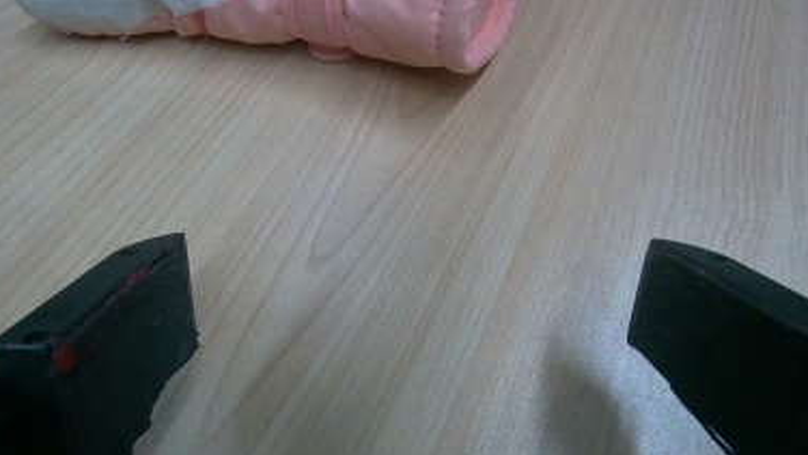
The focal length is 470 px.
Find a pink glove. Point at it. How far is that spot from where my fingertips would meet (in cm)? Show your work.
Where the fingertips would meet: at (408, 270), depth ≈ 11.4 cm
Pink glove: at (414, 22), depth ≈ 13.6 cm
Forward = object depth − fingertip depth = 13.6 − 11.4 = 2.2 cm
Right of the fingertips ≈ 0.4 cm
Down from the fingertips ≈ -7.1 cm
Total distance = √(forward² + right² + down²) = √(2.2² + 0.4² + (-7.1)²) = 7.4 cm
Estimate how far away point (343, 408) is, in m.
0.105
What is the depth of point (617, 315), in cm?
11.1
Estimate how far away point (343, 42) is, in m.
0.155
